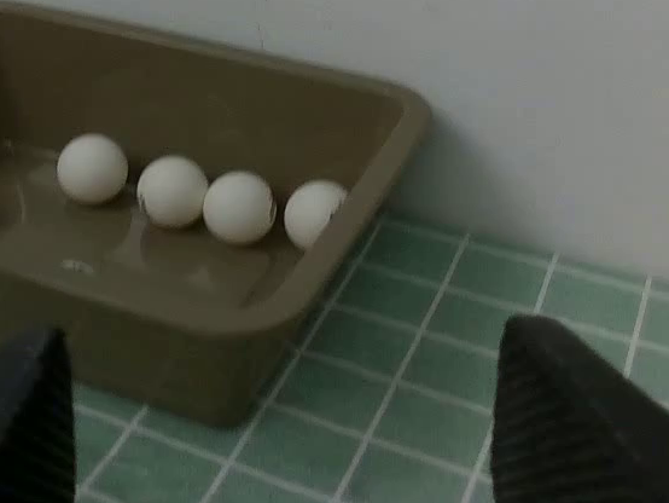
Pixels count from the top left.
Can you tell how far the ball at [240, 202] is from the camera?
About 45.3 cm.
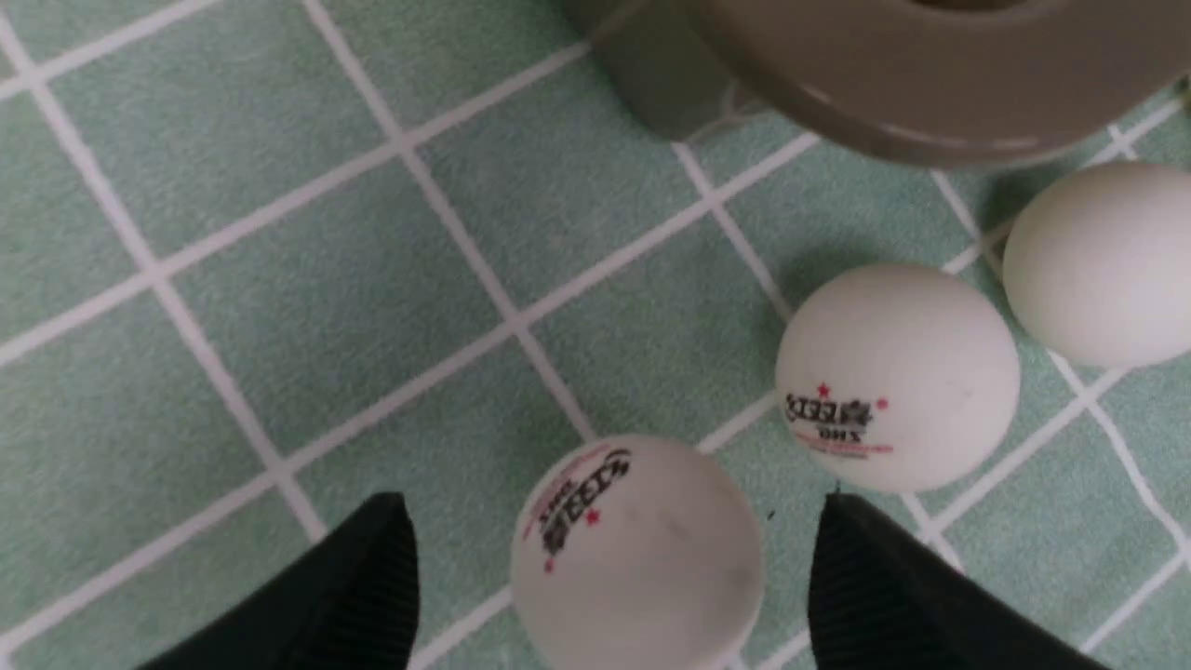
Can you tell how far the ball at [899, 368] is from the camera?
About 13.4 cm.
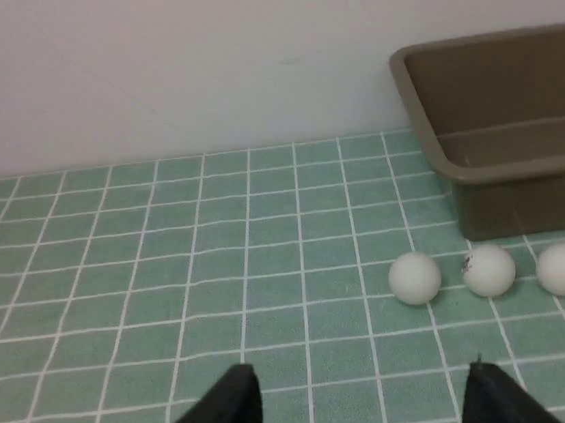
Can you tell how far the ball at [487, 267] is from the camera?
About 45.1 cm.
